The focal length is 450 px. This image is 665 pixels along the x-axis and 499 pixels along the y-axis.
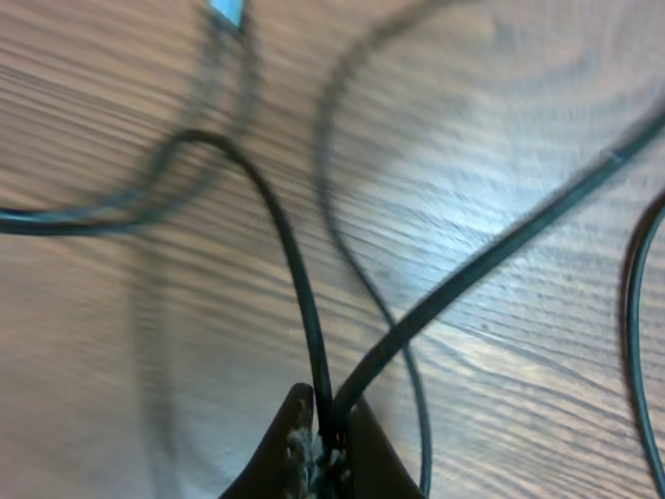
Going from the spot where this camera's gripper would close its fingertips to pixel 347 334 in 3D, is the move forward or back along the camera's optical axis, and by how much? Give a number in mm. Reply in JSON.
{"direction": "forward", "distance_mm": 91}

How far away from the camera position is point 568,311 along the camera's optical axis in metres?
0.18

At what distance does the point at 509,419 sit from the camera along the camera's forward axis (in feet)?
0.61

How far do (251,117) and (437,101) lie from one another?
0.07 m

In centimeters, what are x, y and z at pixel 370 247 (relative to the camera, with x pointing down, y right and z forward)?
(-0.1, 1.5, 18.4)

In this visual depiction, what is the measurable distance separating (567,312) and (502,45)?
111 millimetres

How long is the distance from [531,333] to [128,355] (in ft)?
0.55

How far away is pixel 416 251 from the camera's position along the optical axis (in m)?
0.18

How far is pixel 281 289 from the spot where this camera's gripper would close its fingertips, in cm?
9.5

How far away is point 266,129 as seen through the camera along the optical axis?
18.2 cm

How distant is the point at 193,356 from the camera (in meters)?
0.19

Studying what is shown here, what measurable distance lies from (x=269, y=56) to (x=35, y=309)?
0.14 m

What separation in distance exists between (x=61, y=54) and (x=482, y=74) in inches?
6.71

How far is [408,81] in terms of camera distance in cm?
17.9

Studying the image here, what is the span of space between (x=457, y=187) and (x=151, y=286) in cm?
13.2

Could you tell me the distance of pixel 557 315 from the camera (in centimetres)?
18.4

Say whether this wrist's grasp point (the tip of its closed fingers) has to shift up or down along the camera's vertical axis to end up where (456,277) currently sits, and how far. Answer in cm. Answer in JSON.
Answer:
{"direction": "up", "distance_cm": 2.2}

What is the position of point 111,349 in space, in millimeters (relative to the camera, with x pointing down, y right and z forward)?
(42, -93, 189)

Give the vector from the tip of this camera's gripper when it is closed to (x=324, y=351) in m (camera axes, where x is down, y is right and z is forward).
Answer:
(0.008, -0.003, 0.091)

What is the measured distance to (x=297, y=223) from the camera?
18.4 cm

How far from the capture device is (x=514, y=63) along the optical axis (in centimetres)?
17.8

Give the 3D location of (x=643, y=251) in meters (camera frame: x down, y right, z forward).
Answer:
(0.001, 0.127, 0.181)
